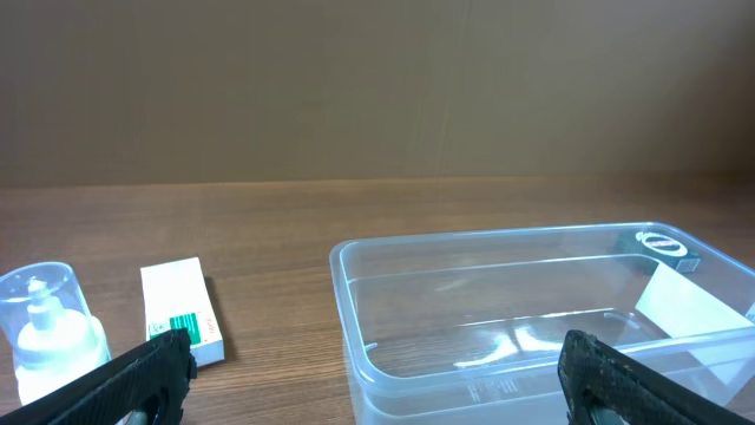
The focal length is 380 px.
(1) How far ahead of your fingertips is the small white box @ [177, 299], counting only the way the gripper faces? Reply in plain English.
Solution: The forward offset of the small white box @ [177, 299] from the gripper's fingertips along the gripper's pointing direction is 18.4 cm.
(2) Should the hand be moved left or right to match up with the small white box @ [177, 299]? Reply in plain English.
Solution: In this image, the small white box @ [177, 299] sits on the gripper's left.
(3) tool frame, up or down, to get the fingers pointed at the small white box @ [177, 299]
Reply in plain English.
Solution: To aim directly at the small white box @ [177, 299], the end effector must shift, in its own frame, down.
